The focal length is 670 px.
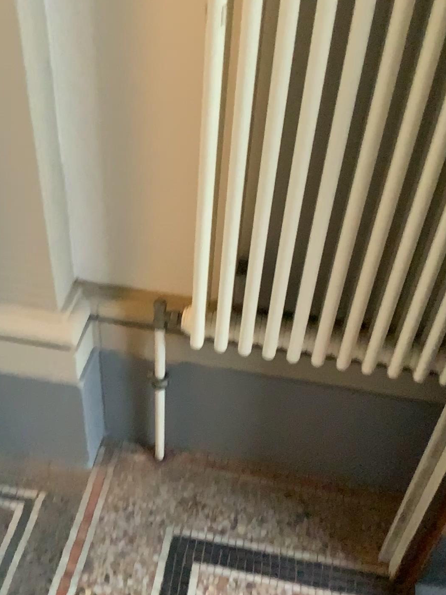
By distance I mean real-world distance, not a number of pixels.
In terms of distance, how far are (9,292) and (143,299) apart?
0.86 feet

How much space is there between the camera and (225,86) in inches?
37.5

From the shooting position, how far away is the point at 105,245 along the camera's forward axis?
1313 millimetres

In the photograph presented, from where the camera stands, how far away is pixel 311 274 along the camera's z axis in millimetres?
1108

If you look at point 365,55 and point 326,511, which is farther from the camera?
point 326,511

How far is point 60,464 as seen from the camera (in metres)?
1.53

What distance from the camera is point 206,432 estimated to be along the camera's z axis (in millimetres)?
1539

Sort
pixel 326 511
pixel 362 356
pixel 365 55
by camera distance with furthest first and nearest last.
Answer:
pixel 326 511, pixel 362 356, pixel 365 55

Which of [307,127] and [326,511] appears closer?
[307,127]

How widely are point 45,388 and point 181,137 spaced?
0.60 meters

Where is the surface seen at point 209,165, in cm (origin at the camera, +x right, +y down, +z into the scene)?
(-2, -20, 104)

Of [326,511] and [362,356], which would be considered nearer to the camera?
[362,356]

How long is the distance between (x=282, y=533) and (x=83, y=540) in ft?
1.41

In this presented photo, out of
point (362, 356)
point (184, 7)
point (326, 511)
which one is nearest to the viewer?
point (184, 7)

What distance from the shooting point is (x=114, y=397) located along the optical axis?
1524mm

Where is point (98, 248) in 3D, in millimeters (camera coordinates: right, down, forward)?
(-244, -96, 1317)

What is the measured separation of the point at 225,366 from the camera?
4.34ft

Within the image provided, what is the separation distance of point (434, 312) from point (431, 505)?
0.33 meters

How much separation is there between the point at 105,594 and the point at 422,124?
1.04 meters

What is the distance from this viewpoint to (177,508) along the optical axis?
58.3 inches

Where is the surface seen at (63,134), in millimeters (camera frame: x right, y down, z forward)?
(-276, -282, 1166)

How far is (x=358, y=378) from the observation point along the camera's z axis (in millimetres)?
1284

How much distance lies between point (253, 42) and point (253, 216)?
10.0 inches
